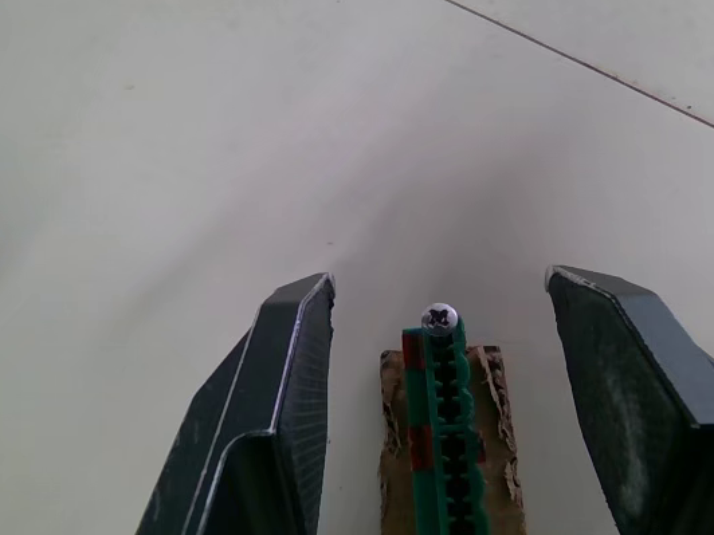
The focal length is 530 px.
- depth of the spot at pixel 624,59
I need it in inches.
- 5.9 inches from the camera.
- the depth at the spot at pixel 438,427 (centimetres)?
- Approximately 9.2 centimetres.
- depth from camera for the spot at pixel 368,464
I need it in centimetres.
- Roughly 11.1 centimetres from the viewpoint.
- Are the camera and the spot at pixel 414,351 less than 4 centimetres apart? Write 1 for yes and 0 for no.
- 0
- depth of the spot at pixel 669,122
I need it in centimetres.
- Around 14.0 centimetres.
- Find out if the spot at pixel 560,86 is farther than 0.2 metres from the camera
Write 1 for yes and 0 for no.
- 0
